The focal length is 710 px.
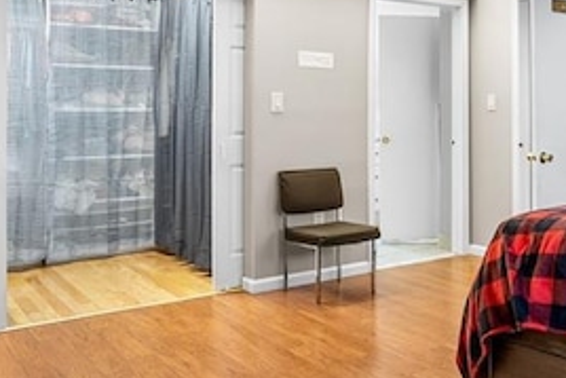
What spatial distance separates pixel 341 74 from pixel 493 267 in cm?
287

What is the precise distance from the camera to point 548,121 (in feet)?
13.7

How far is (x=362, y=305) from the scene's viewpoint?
457 centimetres

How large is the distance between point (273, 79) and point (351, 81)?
631 mm

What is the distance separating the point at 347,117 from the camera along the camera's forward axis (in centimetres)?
523

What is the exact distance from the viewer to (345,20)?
5.15 metres

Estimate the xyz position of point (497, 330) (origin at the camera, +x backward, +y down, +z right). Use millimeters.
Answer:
(-2519, 513, 774)

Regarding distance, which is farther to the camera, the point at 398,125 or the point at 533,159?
the point at 398,125

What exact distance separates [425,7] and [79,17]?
2843mm

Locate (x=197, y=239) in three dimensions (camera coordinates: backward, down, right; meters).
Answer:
(-5.75, 0.37, -0.62)

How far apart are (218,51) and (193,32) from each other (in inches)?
29.1

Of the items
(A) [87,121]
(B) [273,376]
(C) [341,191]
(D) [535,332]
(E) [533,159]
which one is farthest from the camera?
(A) [87,121]

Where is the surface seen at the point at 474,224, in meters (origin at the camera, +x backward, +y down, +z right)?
(-5.88, 0.31, 1.62)

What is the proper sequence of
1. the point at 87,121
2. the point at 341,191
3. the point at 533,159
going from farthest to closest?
the point at 87,121
the point at 341,191
the point at 533,159

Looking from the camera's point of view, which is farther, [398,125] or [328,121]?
[398,125]

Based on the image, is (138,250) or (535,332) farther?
(138,250)

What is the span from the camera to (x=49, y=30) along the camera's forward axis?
5917mm

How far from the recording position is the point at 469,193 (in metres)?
5.87

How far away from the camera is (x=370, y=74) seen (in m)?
5.27

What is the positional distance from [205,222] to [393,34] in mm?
2446

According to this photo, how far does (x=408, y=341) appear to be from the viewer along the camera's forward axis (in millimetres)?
3819

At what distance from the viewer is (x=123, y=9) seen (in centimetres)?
614

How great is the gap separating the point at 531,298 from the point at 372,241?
8.63 ft
